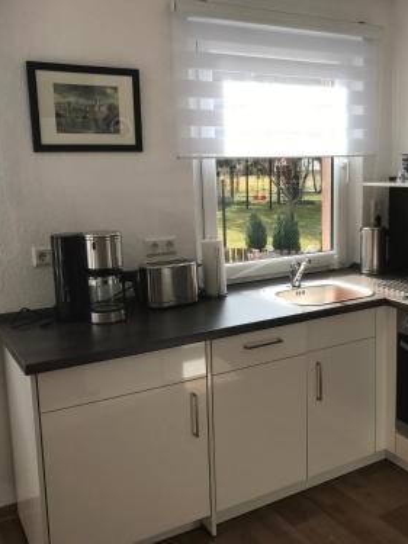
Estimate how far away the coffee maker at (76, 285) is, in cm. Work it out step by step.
Endpoints: (87, 233), (87, 321)
Actual span ≈ 33.8 cm
Apparent span = 321 - 233 = 88 px
Focal length ≈ 600 px
Depth = focal length × actual span / apparent span = 600 × 33.8 / 88 = 230.5 cm
